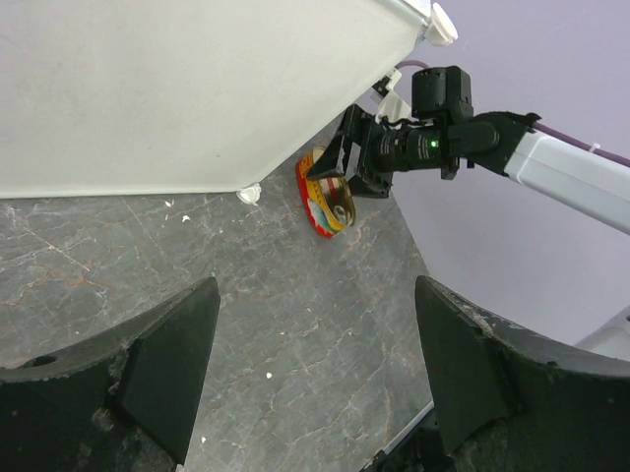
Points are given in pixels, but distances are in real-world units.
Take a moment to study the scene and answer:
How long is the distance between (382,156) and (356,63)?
201mm

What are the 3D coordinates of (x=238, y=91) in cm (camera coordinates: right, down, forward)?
(-6.7, -11.7, 31.1)

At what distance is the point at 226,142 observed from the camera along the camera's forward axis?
37.9cm

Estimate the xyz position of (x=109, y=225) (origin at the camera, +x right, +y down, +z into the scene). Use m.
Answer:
(-0.210, -0.010, 0.379)

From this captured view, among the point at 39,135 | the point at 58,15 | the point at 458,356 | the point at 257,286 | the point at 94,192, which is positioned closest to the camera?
the point at 458,356

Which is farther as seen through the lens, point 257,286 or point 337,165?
point 337,165

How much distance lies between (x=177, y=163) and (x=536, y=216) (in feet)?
2.054

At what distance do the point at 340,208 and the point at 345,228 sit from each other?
0.060m

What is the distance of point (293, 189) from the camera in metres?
0.602

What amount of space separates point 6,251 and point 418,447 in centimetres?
52.3

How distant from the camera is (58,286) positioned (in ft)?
1.073

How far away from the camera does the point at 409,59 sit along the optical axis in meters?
0.817

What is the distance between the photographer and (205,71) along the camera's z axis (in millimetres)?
274

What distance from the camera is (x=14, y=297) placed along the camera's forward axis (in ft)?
0.993

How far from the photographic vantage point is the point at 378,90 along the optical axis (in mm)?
561

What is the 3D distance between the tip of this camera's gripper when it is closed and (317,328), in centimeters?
38.0

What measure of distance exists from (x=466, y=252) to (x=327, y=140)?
1.188 ft

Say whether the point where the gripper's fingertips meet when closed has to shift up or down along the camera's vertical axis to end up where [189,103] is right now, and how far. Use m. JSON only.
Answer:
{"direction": "up", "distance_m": 0.123}

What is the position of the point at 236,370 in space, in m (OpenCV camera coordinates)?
(-0.090, 0.144, 0.409)

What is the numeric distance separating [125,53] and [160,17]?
0.034 meters

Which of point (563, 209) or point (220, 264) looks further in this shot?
point (563, 209)

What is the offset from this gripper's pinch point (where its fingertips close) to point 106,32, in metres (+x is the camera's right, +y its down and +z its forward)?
(-0.118, -0.134, 0.065)

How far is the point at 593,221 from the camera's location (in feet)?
2.114

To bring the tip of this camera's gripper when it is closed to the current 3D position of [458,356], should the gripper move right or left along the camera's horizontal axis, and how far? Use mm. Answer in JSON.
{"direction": "right", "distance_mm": 38}

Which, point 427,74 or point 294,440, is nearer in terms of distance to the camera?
point 294,440

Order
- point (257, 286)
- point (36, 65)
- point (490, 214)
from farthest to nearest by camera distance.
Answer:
point (490, 214) → point (257, 286) → point (36, 65)

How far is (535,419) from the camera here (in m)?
0.065
